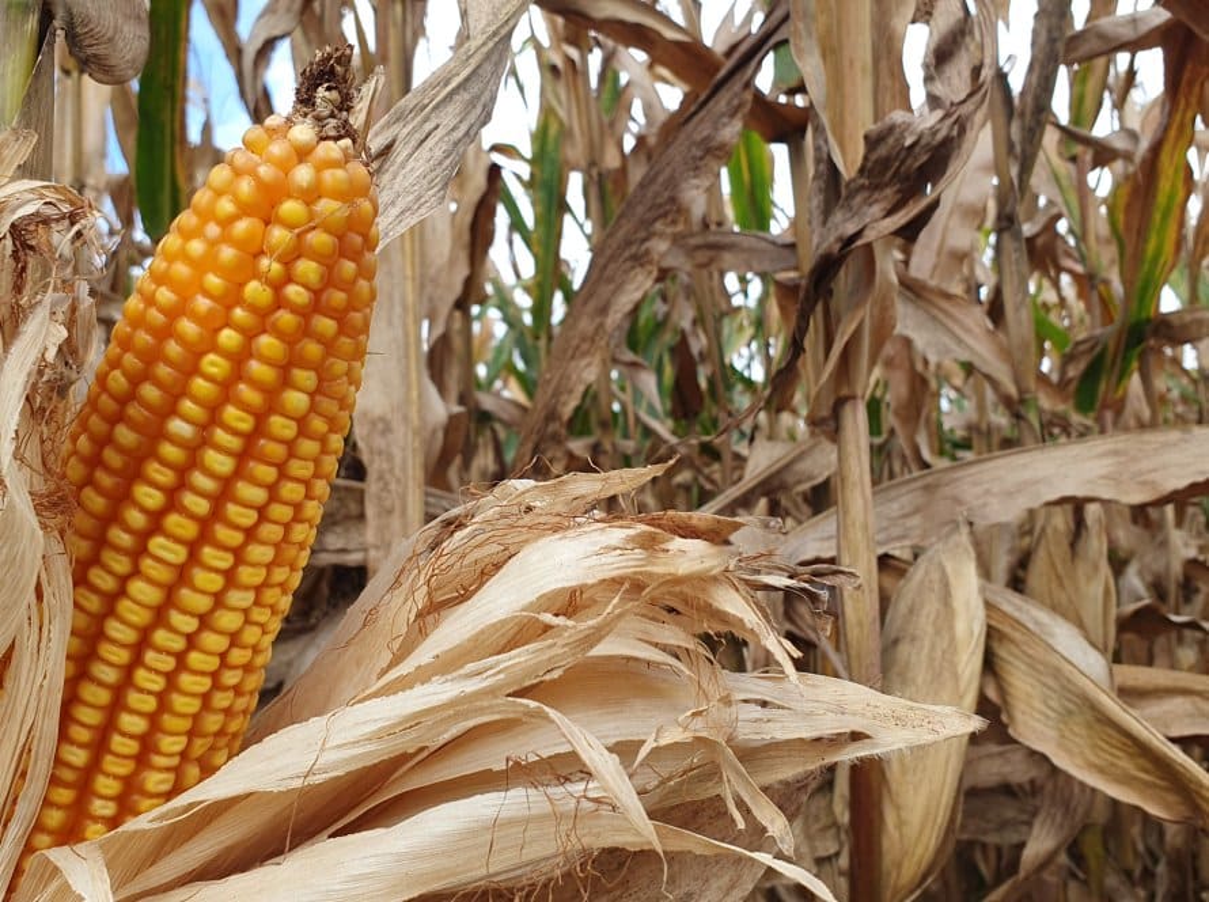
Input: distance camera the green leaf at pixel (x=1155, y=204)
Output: 123.3 cm.
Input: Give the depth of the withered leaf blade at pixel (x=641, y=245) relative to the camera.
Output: 108.0 cm.
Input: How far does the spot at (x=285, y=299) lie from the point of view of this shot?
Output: 73.0 cm.
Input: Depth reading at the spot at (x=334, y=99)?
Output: 74.5 cm.
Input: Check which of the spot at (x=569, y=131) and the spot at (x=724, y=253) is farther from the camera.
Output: The spot at (x=569, y=131).
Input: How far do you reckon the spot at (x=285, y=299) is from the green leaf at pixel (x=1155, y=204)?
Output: 75.5 cm.
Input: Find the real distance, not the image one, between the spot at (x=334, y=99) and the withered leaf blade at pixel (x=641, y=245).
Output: 36.6 cm.
